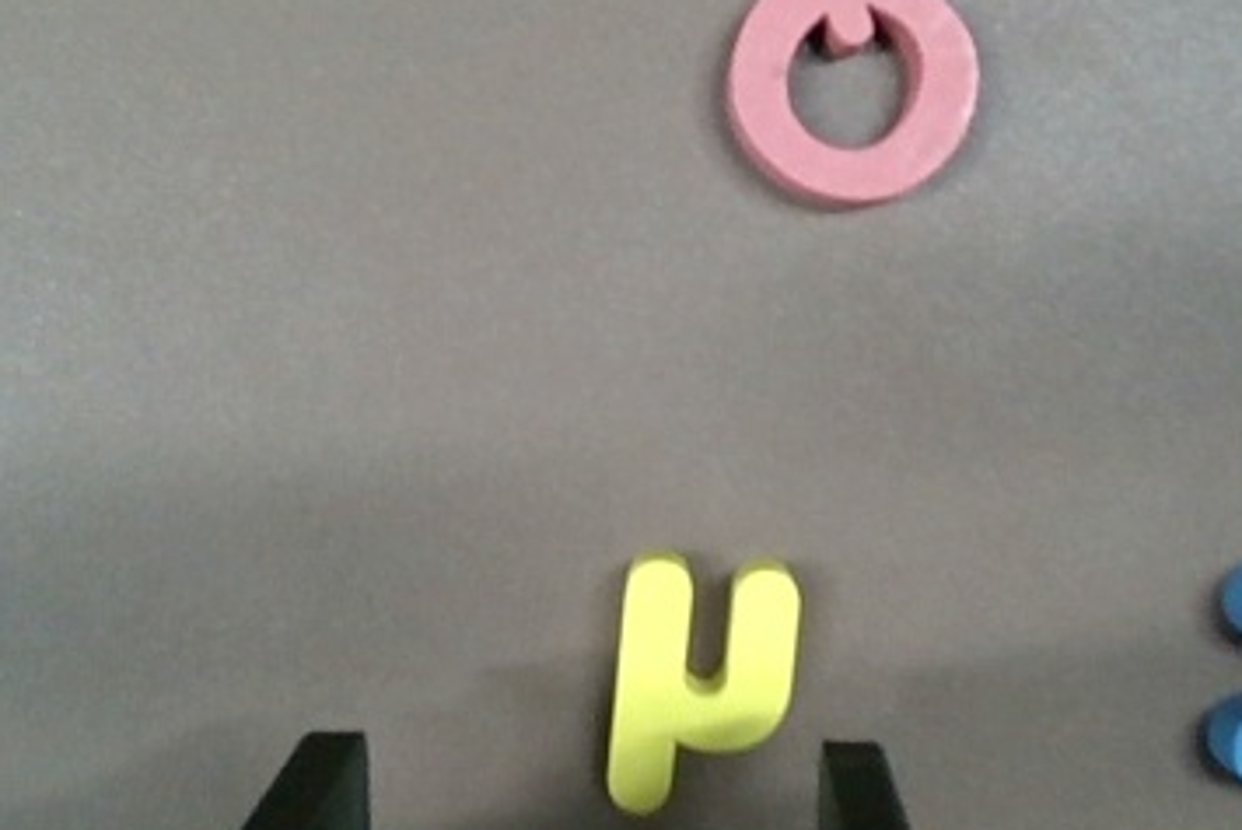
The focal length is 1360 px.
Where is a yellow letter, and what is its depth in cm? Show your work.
Location: (687, 688)
Endpoints: (615, 680), (793, 696)
Size in the image = √((793 - 615)² + (696 - 680)²) = 179 px
Real size ≈ 2.4 cm
Depth = focal length × real size / size in the image = 1360 × 2.4 / 179 = 18.2 cm
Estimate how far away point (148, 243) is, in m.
0.184
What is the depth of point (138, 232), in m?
0.184
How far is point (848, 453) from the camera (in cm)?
18.8
